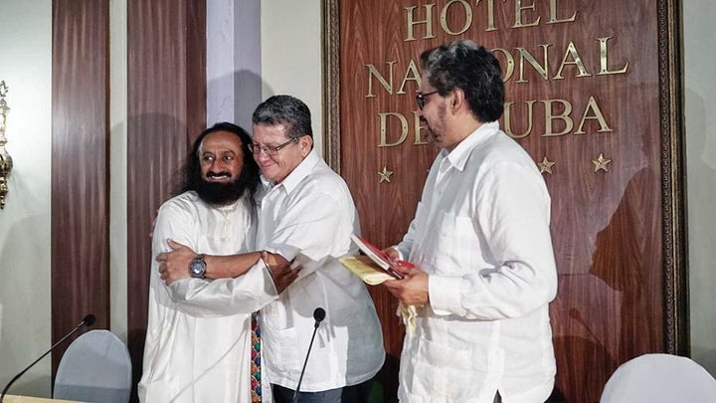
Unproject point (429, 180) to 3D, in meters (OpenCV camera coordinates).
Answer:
(0.21, -0.06, 1.98)

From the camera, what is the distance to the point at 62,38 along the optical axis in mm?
3525

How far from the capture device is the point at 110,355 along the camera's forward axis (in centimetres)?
278

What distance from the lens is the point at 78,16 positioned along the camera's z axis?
11.4ft

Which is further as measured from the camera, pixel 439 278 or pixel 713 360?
pixel 713 360

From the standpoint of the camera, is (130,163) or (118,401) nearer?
(118,401)

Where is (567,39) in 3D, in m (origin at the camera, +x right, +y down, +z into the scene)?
(0.92, -0.71, 2.89)

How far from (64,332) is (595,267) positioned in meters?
2.67

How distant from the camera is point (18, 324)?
369 cm

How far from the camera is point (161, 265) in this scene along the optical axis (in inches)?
89.4

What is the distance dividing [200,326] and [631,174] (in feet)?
6.07

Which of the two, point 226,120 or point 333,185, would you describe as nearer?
point 333,185

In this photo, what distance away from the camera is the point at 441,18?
3.10m

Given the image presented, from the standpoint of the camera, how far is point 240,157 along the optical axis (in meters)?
2.53

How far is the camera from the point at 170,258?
2.24m

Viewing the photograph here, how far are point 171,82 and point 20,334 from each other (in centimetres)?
171

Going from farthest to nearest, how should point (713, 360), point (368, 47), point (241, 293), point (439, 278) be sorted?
point (368, 47), point (713, 360), point (241, 293), point (439, 278)

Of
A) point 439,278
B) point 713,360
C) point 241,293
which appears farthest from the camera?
point 713,360

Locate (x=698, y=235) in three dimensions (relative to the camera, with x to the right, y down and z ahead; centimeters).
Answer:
(138, 14, 268)

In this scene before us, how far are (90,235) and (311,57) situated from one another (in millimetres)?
1458

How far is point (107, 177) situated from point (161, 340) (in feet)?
4.32

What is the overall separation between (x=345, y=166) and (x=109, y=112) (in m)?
1.25

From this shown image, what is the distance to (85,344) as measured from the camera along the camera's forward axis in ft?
9.30
